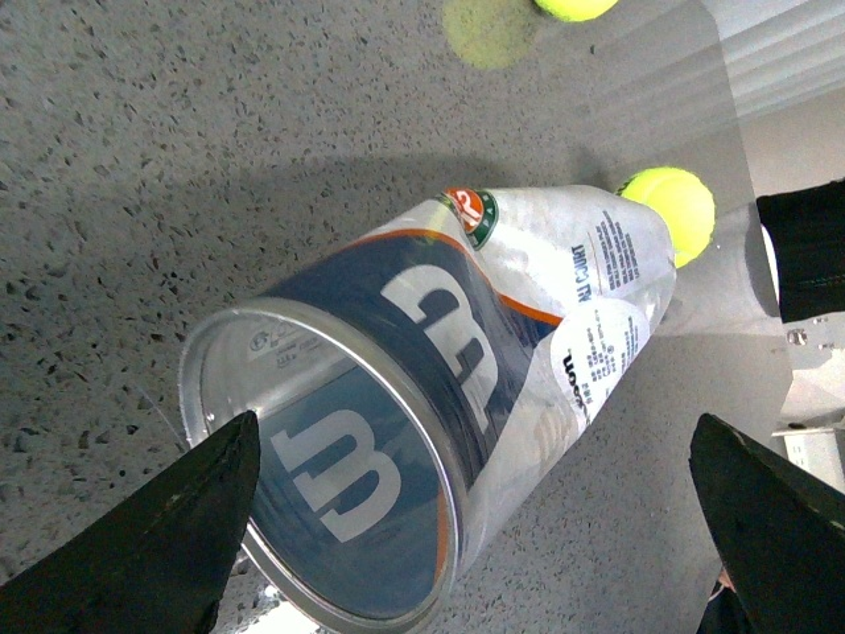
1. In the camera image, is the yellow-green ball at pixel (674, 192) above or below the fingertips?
above
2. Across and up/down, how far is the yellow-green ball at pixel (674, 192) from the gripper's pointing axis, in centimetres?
right 14.8 cm / down 2.2 cm
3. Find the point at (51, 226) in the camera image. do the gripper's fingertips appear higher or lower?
lower
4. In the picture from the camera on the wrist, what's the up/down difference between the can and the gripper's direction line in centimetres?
up 1.2 cm
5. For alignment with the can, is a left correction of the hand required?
yes
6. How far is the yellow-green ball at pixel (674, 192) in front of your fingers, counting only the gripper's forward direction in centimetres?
around 24.4 cm
